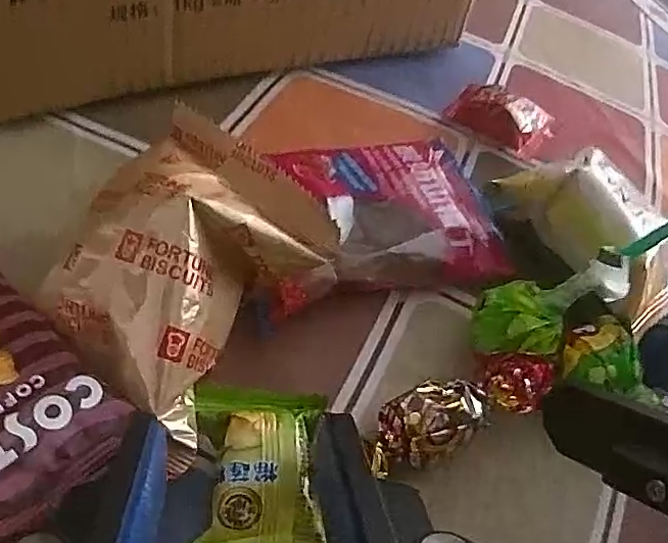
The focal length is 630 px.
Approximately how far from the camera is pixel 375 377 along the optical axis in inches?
6.16

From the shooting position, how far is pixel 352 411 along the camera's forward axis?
0.15 meters

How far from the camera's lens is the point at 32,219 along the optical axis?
169 millimetres

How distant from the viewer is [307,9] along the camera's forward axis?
0.671 ft

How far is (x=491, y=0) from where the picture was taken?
11.91 inches

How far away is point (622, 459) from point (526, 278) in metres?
0.08

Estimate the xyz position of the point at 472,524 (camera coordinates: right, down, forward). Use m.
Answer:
(0.034, 0.058, 0.136)

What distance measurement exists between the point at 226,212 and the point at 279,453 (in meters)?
0.05

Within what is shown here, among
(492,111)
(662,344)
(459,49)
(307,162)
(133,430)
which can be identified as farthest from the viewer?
(459,49)

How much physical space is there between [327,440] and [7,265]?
10.7 cm

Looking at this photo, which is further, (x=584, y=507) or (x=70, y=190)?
(x=70, y=190)

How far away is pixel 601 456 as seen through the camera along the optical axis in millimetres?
121

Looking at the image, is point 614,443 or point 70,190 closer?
point 614,443

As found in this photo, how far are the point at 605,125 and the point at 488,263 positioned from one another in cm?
12.0

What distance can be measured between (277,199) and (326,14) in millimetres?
102

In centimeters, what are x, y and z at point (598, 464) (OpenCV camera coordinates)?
(5.8, 4.1, 12.2)

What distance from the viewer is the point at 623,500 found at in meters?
0.14

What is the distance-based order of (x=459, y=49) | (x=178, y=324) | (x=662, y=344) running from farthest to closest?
(x=459, y=49), (x=662, y=344), (x=178, y=324)

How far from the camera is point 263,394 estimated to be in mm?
138

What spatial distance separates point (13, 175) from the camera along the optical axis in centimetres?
17.9

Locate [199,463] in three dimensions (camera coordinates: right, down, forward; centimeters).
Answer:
(-2.9, 4.3, 13.2)

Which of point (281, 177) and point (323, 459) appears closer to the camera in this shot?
point (323, 459)

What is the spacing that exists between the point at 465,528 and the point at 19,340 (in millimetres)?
110
